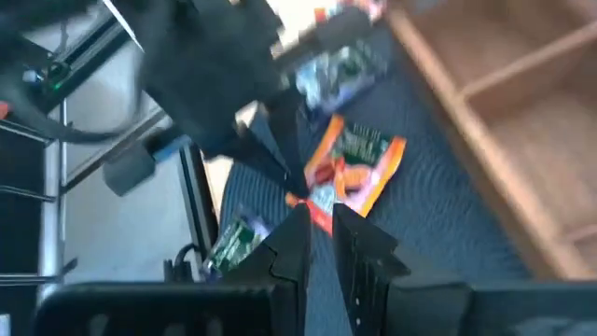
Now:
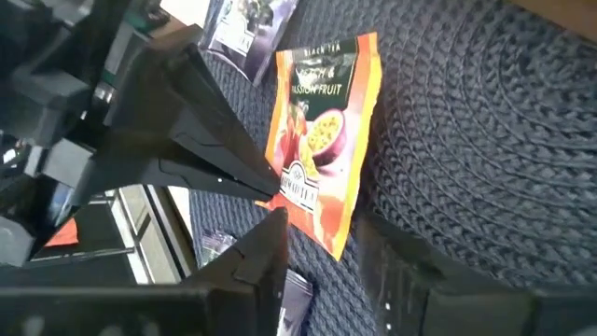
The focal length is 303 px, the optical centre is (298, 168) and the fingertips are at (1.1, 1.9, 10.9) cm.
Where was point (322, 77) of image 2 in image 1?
[362, 145]
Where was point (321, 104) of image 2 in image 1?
[358, 158]
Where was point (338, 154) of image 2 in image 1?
[359, 191]
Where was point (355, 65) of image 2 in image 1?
[387, 149]
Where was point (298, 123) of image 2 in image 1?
[338, 163]
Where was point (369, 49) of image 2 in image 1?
[399, 145]
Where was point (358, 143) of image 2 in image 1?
[374, 190]
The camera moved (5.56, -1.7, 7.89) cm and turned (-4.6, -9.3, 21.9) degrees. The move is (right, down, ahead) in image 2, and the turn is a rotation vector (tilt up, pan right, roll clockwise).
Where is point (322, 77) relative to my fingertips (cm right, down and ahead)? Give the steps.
In image 1: (362, 145)
Lens distortion: small
Without the rotation = (362, 145) rotated by (4.6, 9.3, -21.9) degrees = (397, 86)
Disparity in x = 397 - 322 = 75 px
Pixels from centre = 397 - 298 = 99 px
Depth = (focal length * move right - pixels from centre * move ahead) / disparity = (303 * 5.56 - 99 * 7.89) / 75 = (1684.68 - 781.11) / 75 = 903.57 / 75 = 12.0 cm
Right of the camera = (x - centre x) * depth / focal length = (322 - 298) * 12.0 / 303 = 1.0 cm
Down from the camera = (y - centre y) * depth / focal length = (77 - 168) * 12.0 / 303 = -3.6 cm
From the fingertips = (right, down, depth) - fingertips = (1.0, -3.6, 12.0) - (1.1, 1.9, 10.9) = (-0.1, -5.5, 1.1) cm
Between the fingers? no
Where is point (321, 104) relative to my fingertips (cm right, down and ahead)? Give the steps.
In image 1: (358, 158)
Lens distortion: small
Without the rotation = (358, 158) rotated by (4.6, 9.3, -21.9) degrees = (397, 101)
Disparity in x = 397 - 321 = 76 px
Pixels from centre = 397 - 298 = 99 px
Depth = (focal length * move right - pixels from centre * move ahead) / disparity = (303 * 5.56 - 99 * 7.89) / 76 = (1684.68 - 781.11) / 76 = 903.57 / 76 = 11.9 cm
Right of the camera = (x - centre x) * depth / focal length = (321 - 298) * 11.9 / 303 = 0.9 cm
Down from the camera = (y - centre y) * depth / focal length = (104 - 168) * 11.9 / 303 = -2.5 cm
From the fingertips = (right, down, depth) - fingertips = (0.9, -2.5, 11.9) - (1.1, 1.9, 10.9) = (-0.2, -4.4, 1.0) cm
Between the fingers? no
